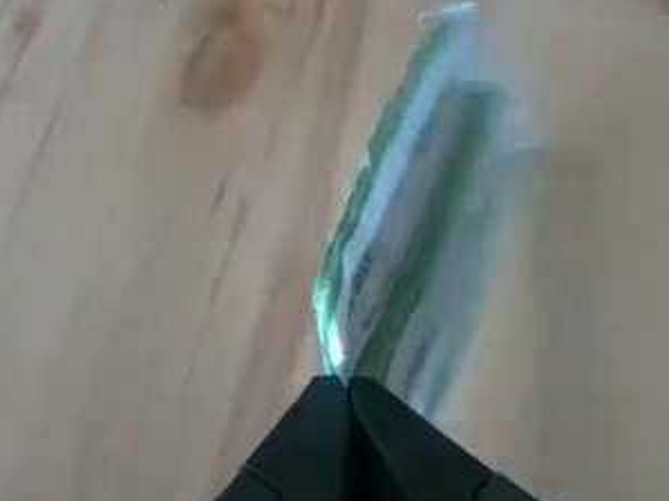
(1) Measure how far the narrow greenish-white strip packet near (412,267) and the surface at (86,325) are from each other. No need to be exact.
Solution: 7 centimetres
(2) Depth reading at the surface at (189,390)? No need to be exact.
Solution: 14 centimetres
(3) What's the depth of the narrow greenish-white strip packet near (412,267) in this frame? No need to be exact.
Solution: 14 centimetres
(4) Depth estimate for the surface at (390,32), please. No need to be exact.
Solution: 17 centimetres
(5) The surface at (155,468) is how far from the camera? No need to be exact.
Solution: 13 centimetres
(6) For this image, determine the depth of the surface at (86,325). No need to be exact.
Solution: 14 centimetres
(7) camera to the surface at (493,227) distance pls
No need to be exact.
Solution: 15 centimetres
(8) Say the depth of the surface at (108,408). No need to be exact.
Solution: 14 centimetres
